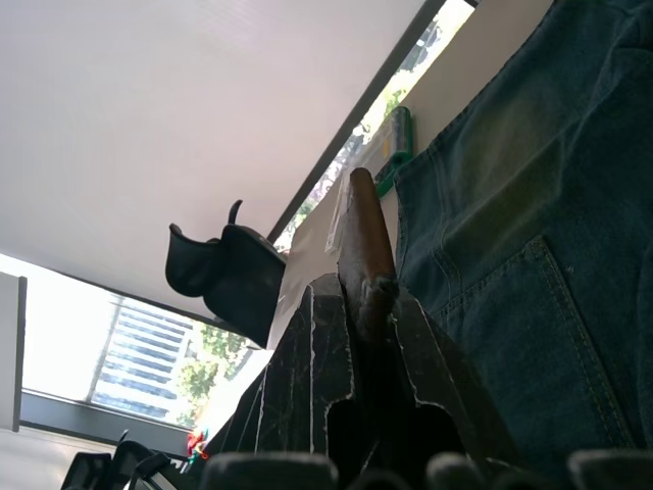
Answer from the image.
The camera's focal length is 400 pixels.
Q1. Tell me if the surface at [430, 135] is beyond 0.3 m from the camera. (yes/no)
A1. yes

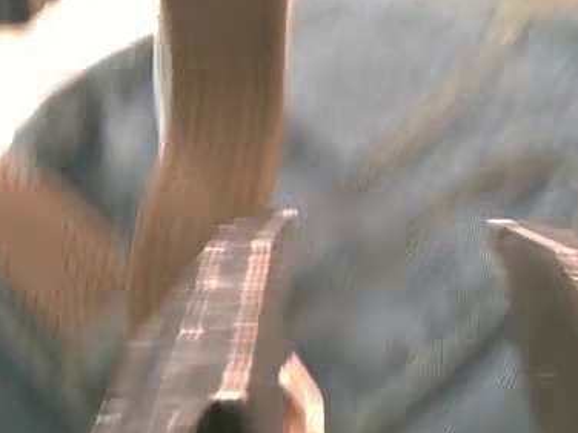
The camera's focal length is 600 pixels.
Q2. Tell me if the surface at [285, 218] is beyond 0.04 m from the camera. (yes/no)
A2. yes

